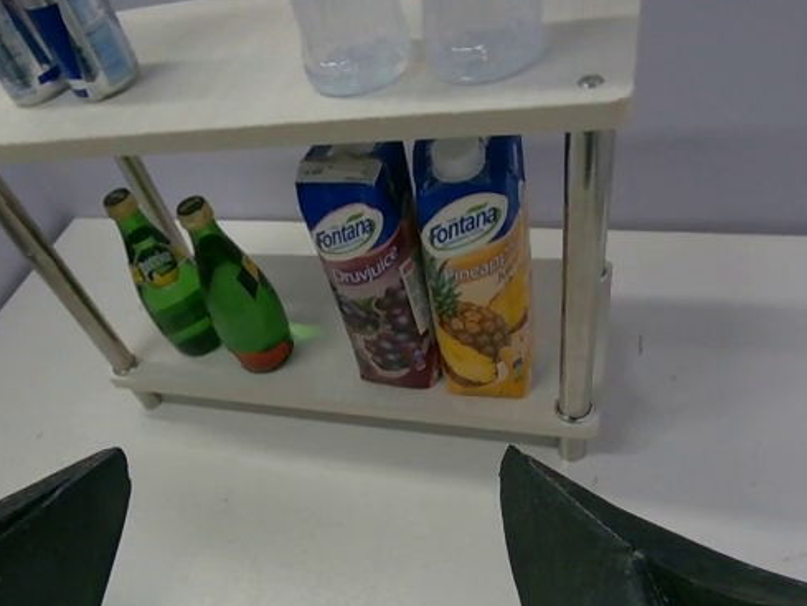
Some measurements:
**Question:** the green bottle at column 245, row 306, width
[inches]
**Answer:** 2.2in

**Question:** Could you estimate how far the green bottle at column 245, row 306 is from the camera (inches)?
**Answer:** 22.8in

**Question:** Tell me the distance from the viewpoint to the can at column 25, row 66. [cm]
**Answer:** 45.8cm

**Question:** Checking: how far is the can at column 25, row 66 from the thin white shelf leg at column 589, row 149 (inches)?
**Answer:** 15.3in

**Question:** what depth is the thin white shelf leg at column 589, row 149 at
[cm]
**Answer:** 33.6cm

